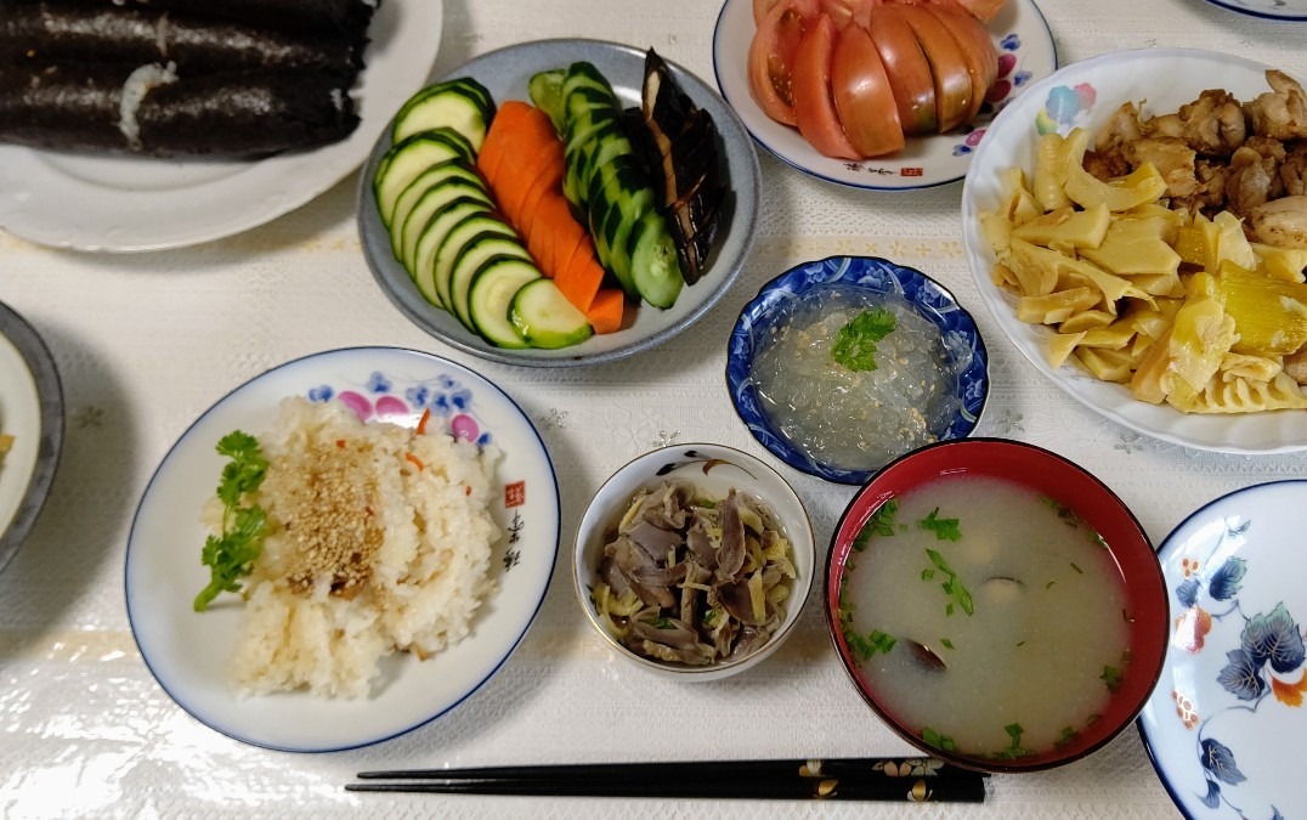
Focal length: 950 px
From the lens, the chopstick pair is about 309mm away.
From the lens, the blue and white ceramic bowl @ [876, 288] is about 363mm away.
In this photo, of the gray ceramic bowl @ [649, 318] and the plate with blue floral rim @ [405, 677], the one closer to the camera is the plate with blue floral rim.
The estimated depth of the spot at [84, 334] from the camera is 401mm.
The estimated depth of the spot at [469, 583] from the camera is 320mm.
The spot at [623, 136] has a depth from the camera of 386mm.
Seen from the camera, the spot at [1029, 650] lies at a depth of 294mm.
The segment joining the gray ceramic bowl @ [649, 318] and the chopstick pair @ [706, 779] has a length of 171mm.
